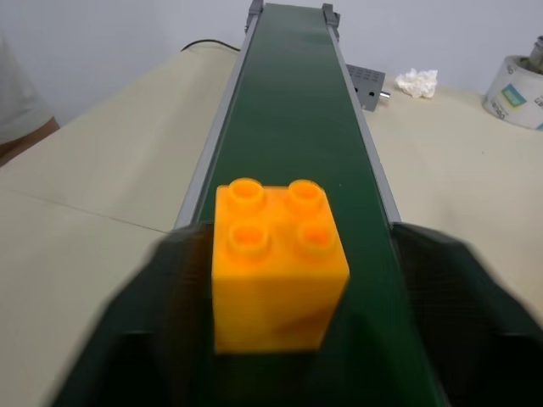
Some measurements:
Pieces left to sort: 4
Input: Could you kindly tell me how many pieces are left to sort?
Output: There are 4 pieces left to sort.
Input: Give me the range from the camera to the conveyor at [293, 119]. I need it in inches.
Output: 7.5 inches
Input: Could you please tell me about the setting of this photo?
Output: A dark green conveyor belt with metal side rails sits on a pale tabletop near a light wall.
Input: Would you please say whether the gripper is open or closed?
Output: The gripper looks open, with its dark, blurry fingers spread apart.
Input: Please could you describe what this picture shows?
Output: An orange toy building block with four round studs is between two dark, blurry gripper fingers over a green conveyor belt, with a crumpled white piece of material and a white roll on the pale table behind.
